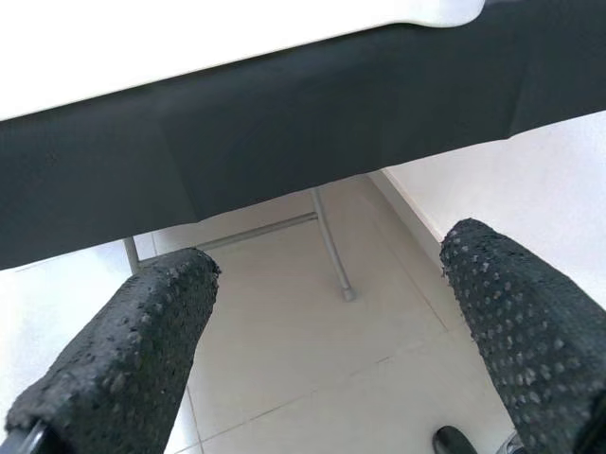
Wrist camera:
Tell me the distance from the camera to the spot at column 465, row 73.
A. 65.1 cm
B. 30.7 cm
B

I want to know how far the spot at column 171, row 27 is from the spot at column 465, row 73.
A. 22.4 cm
B. 15.4 cm
C. 7.2 cm
D. 10.5 cm
A

What's the depth of the spot at column 19, row 178 in this frame?
A. 59.2 cm
B. 27.9 cm
C. 6.2 cm
D. 13.1 cm
B

Guess how far the spot at column 233, row 51 is from the lens.
A. 24.3 cm
B. 48.8 cm
A

Estimate the true distance between the spot at column 233, row 419 and the spot at column 233, row 51.
A. 121.4 cm
B. 79.0 cm
B

Tell me the distance from the viewpoint to the spot at column 279, row 185.
A. 36.1 cm
B. 23.3 cm
A

dist the spot at column 19, row 178 to the spot at column 178, row 289?
A. 28.4 cm
B. 40.7 cm
A

Depth estimate for the spot at column 178, row 289, please.
A. 5.0 cm
B. 7.5 cm
B

